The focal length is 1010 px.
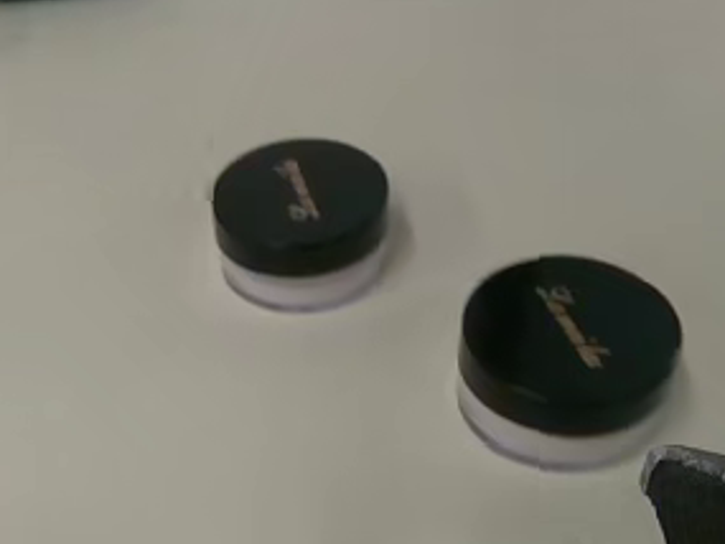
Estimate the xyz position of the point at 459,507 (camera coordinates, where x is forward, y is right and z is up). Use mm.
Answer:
(244, 23, -57)

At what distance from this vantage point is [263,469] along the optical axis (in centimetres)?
25.2

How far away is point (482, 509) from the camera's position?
0.798 ft

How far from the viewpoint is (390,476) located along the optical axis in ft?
0.822

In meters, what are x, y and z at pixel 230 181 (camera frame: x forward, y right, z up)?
(0.303, -0.040, 0.027)

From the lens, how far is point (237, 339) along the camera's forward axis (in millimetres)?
290

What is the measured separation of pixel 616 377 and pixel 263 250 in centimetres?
10.1

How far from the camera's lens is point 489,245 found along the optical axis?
1.041 feet

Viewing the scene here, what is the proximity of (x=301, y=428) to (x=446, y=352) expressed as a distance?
48 mm

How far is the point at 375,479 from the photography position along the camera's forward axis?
9.84 inches

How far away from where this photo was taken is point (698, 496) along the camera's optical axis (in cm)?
9.6

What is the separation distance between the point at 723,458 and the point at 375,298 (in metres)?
0.204

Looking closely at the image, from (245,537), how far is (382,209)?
0.103 meters

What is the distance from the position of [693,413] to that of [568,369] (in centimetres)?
4.6

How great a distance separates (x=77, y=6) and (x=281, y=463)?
28.5cm

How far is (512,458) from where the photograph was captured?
0.833 ft

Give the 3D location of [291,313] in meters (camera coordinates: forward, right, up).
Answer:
(0.297, -0.021, -0.012)

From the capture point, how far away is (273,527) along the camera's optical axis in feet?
0.783
